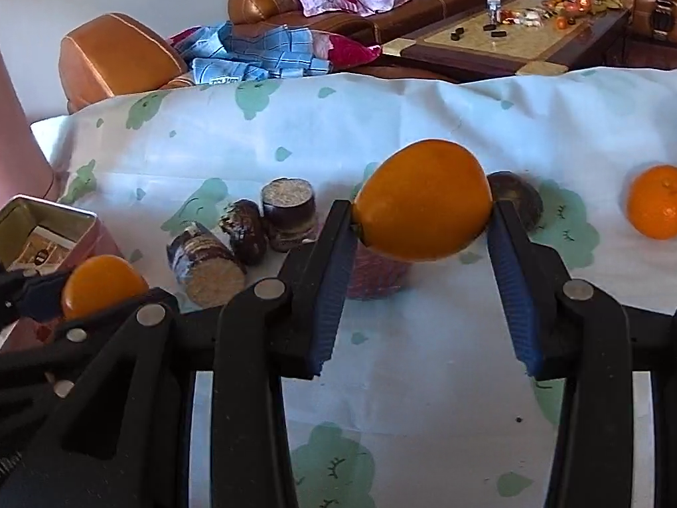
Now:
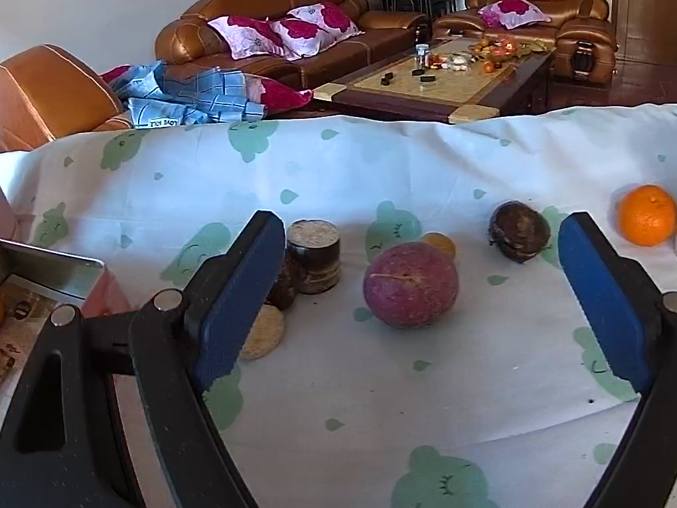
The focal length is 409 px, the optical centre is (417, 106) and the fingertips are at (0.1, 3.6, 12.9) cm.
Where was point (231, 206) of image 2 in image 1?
[231, 162]
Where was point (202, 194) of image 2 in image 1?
[207, 151]
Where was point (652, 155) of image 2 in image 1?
out of view
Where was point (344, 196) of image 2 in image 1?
[334, 155]
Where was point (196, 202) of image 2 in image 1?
[202, 158]
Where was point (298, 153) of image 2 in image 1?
[295, 111]
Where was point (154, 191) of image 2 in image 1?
[168, 148]
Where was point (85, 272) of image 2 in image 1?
[83, 224]
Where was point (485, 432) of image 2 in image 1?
[395, 424]
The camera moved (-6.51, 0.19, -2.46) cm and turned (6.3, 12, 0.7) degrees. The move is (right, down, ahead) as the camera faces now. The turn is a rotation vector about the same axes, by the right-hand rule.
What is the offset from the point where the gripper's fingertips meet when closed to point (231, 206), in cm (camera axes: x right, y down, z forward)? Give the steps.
In image 1: (231, 162)
Lens distortion: large, but it has little effect on this depth
Without the rotation = (231, 162) rotated by (-6.3, -12, -0.7) degrees = (110, 223)
Parallax in x = 110 - 231 = -121 px
Pixels from centre = 110 - 417 = -307 px
Depth = (focal length · move right - pixels from centre · move ahead) / parallax = (409 · (-6.51) - (-307) · (-2.46)) / (-121) = (-2662.59 - 755.22) / (-121) = -3417.81 / (-121) = 28.2 cm
Right of the camera ≈ -14.1 cm
Down from the camera ≈ 7.6 cm
From the fingertips = (right, down, depth) - fingertips = (-14.1, 7.6, 28.2) - (0.1, 3.6, 12.9) = (-14.2, 4.0, 15.3) cm
Would closing now pinch that exact spot? no
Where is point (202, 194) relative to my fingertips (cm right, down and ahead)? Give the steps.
In image 1: (207, 151)
Lens distortion: large, but it has little effect on this depth
Without the rotation = (207, 151) rotated by (-6.3, -12, -0.7) degrees = (78, 211)
Parallax in x = 78 - 202 = -124 px
Pixels from centre = 78 - 417 = -339 px
Depth = (focal length · move right - pixels from centre · move ahead) / parallax = (409 · (-6.51) - (-339) · (-2.46)) / (-124) = (-2662.59 - 833.94) / (-124) = -3496.53 / (-124) = 28.2 cm
Right of the camera ≈ -16.9 cm
Down from the camera ≈ 6.9 cm
From the fingertips = (right, down, depth) - fingertips = (-16.9, 6.9, 28.2) - (0.1, 3.6, 12.9) = (-17.0, 3.3, 15.3) cm
Would closing now pinch that exact spot? no
